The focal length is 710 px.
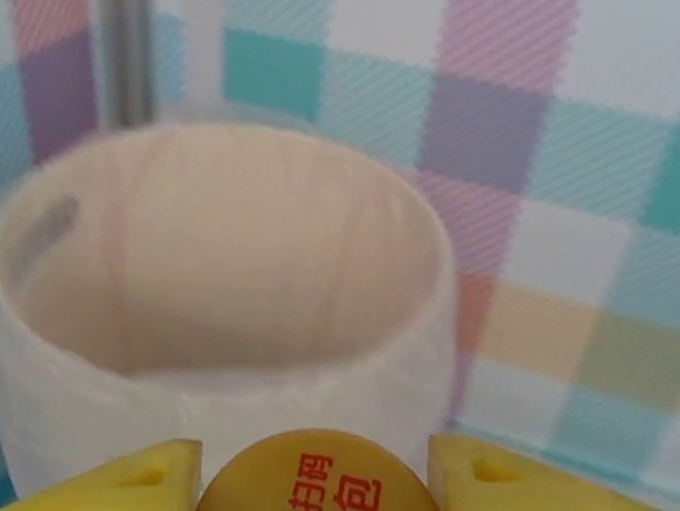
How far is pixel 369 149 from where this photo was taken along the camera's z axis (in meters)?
0.588

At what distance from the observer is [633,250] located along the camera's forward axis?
56.7 cm

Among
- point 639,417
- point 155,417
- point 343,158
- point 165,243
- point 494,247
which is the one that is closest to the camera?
point 155,417

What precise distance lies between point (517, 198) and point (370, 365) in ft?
0.931

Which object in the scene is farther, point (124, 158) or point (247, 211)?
point (247, 211)

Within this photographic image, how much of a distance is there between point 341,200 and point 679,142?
243mm

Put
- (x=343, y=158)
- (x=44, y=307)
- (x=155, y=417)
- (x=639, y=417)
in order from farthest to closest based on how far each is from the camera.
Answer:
(x=639, y=417) → (x=343, y=158) → (x=44, y=307) → (x=155, y=417)

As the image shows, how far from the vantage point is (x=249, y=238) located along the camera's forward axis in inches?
22.11

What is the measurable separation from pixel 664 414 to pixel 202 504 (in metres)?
0.645

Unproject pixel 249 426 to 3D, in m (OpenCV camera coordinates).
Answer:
(-0.041, 0.076, 0.321)

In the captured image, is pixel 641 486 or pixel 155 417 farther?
pixel 641 486

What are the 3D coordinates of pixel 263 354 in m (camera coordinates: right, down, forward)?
(-0.066, 0.084, 0.618)

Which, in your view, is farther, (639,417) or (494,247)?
(639,417)

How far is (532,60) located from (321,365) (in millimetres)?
291

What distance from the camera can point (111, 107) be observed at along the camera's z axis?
60.2cm

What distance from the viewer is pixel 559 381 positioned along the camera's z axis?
659 mm

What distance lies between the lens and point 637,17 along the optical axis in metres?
0.472

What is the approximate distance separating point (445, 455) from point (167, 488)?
0.032 m

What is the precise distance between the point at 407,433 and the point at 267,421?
0.083m

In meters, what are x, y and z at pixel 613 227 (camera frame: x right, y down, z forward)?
(0.213, -0.022, 0.562)

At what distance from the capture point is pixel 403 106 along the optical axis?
55.8 centimetres

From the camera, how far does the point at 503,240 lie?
597mm

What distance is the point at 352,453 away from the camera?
88 mm
